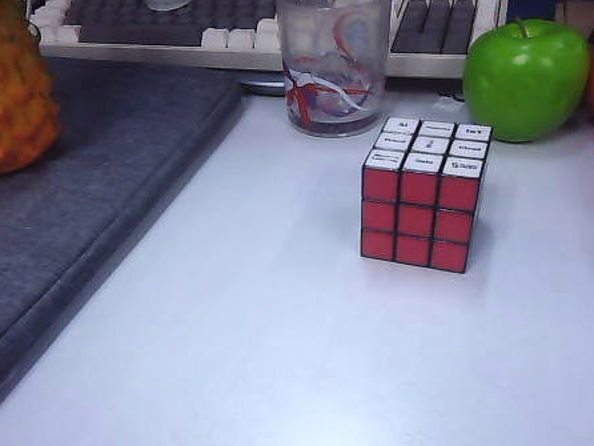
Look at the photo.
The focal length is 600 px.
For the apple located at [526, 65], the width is 77 millimetres.
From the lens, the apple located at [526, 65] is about 384 millimetres away.
